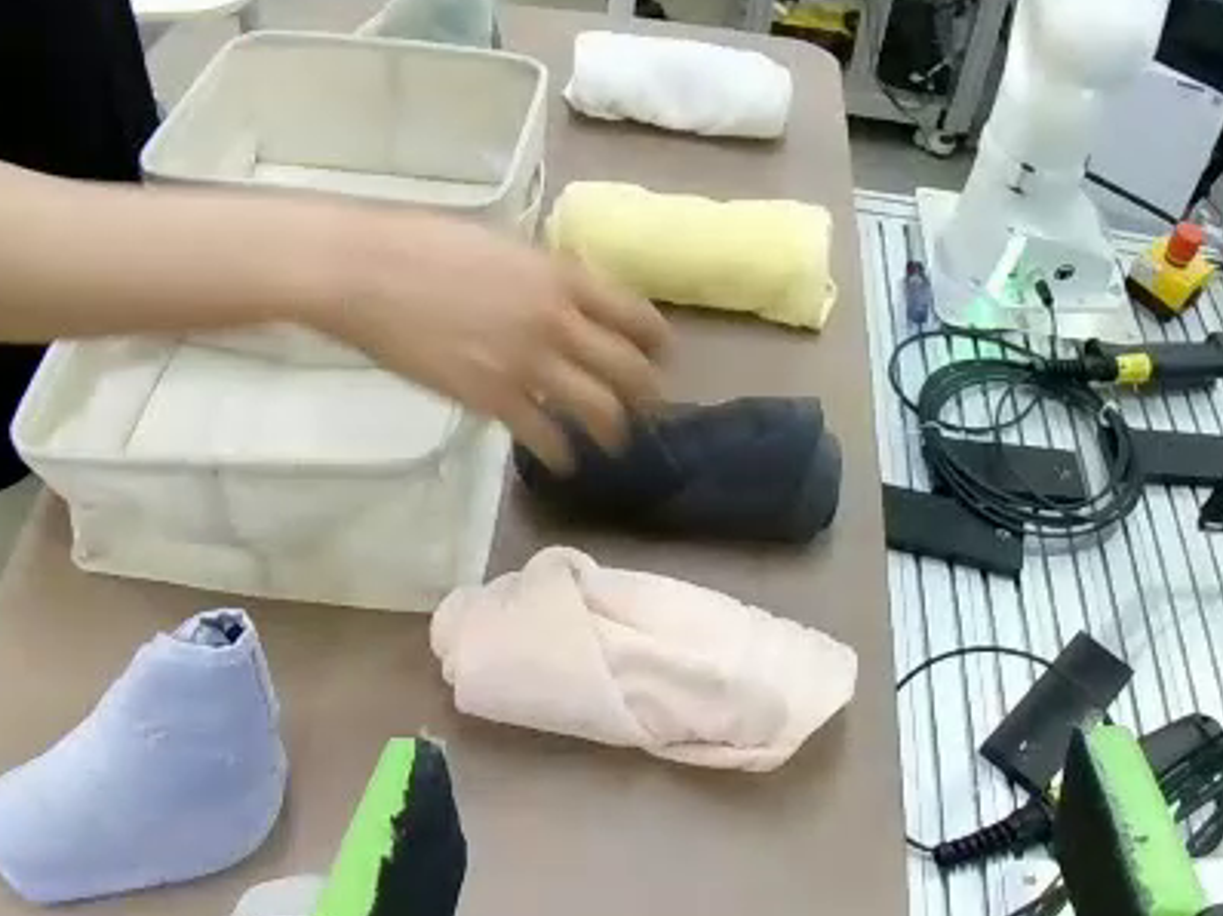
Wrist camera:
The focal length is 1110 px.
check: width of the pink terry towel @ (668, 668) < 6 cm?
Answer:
no
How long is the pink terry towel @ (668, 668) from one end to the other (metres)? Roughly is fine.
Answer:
0.24 m, roughly.
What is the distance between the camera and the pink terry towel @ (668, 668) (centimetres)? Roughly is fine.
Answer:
The camera is 61 cm from the pink terry towel @ (668, 668).
